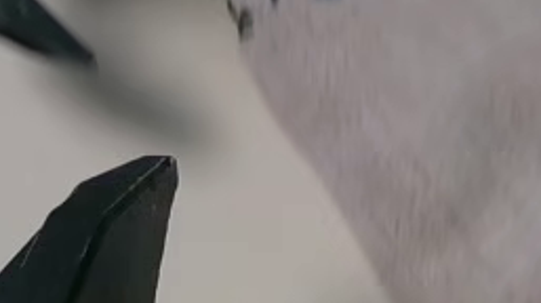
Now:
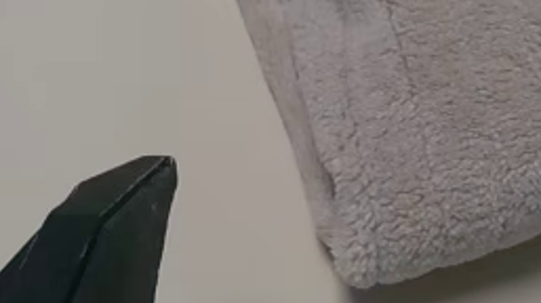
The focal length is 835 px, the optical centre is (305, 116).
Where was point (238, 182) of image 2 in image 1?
out of view
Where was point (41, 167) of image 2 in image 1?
out of view
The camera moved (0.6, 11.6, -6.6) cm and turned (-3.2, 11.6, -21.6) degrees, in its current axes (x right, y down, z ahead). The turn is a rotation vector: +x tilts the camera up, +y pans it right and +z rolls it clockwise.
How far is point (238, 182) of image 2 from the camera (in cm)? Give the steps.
Same point in image 1: out of view, so can't triangulate
Depth by eye ≈ 18.1 cm
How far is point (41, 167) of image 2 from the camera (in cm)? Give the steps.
Same point in image 1: out of view, so can't triangulate
Depth by eye ≈ 17.5 cm
